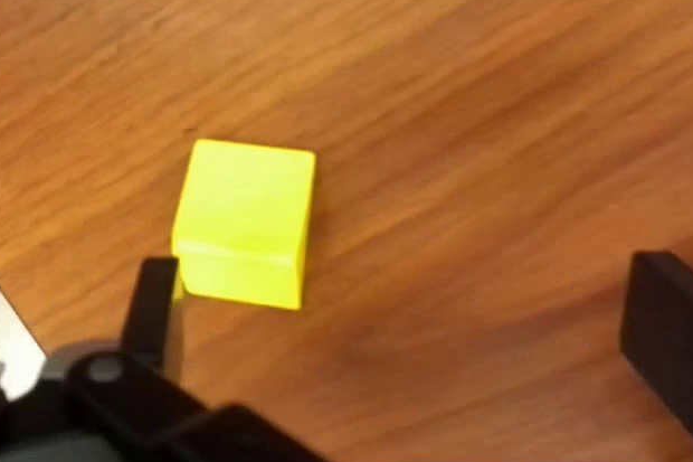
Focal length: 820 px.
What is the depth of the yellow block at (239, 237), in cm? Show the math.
Real size ~ 3.7 cm
Opposite edges: (232, 301), (250, 145)
Size in the image = sqrt((250 - 232)**2 + (301 - 145)**2) = 157 px
Depth = focal length * real size / size in the image = 820 * 3.7 / 157 = 19.3 cm
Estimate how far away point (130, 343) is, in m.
0.124
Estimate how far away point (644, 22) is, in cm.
17.3
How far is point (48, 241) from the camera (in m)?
0.215
